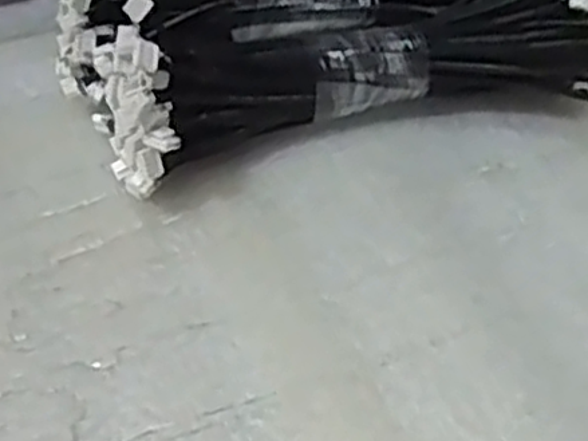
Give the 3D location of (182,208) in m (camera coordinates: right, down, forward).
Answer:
(-0.054, -0.006, 0.444)

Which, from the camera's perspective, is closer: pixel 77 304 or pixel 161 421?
pixel 161 421

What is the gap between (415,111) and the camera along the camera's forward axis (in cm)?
48.9

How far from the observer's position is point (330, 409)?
0.376m

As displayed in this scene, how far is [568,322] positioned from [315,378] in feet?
0.367

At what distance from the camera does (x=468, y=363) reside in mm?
393

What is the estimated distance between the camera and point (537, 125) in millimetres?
494

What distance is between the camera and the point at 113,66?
0.421m

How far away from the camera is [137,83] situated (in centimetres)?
41.3

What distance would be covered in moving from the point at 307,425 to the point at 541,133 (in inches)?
8.33

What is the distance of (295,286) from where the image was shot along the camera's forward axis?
412 millimetres

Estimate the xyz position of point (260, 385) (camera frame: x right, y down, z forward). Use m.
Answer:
(-0.014, 0.067, 0.381)

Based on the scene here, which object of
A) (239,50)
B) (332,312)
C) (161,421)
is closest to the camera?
(161,421)

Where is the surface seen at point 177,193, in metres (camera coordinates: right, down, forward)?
(-0.057, -0.013, 0.450)

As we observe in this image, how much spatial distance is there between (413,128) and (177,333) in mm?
173

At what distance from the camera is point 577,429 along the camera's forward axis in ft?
1.226

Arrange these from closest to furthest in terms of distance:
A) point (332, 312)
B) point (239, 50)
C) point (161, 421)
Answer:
point (161, 421) < point (332, 312) < point (239, 50)

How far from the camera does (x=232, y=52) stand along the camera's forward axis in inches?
17.53

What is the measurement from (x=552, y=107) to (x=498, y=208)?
80mm

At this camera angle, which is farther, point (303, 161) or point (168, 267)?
point (303, 161)

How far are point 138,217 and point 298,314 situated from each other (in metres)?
0.094

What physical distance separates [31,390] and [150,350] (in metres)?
0.052
